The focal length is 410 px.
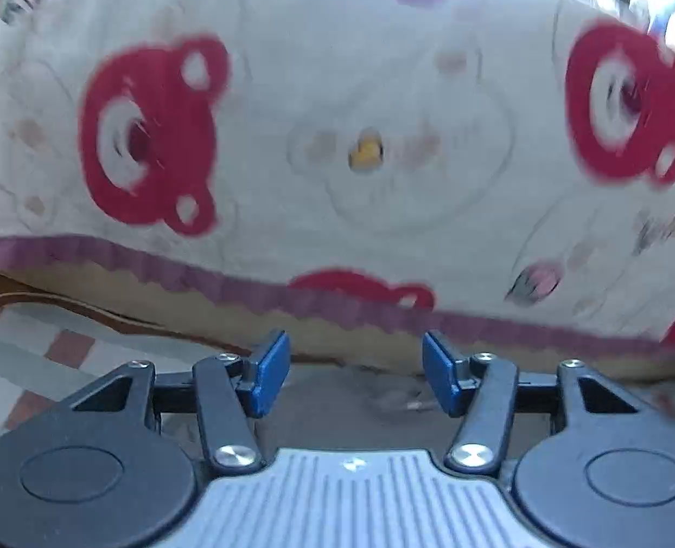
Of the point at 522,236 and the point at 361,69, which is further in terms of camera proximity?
the point at 522,236

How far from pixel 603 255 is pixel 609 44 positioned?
0.29m

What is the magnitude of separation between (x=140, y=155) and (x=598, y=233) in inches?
23.50

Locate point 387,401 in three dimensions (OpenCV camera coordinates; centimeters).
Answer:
(7.0, 18.3, 55.9)

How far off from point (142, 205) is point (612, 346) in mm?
745

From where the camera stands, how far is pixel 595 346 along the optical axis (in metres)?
0.56

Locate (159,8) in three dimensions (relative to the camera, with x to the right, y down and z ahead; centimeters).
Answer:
(-20.8, -29.8, 35.8)

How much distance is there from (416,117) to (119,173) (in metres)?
0.36

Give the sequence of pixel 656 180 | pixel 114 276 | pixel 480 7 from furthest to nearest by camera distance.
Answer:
pixel 114 276, pixel 656 180, pixel 480 7

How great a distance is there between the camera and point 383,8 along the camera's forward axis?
36.1cm

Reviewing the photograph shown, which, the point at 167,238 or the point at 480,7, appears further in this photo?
the point at 167,238

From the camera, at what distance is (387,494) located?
0.187 feet

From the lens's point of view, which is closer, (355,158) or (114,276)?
(355,158)

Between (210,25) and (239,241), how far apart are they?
0.26m

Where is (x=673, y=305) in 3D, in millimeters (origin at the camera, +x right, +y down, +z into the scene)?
(571, 66, 517)

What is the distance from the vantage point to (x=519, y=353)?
0.58m

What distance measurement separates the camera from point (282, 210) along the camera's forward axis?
0.46 m

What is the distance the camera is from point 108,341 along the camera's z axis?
1.782ft

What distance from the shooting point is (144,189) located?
0.45 metres

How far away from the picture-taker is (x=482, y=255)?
0.49 meters

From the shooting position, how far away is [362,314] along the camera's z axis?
0.54 metres

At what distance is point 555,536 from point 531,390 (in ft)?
0.16

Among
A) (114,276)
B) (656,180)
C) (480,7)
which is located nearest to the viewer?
(480,7)
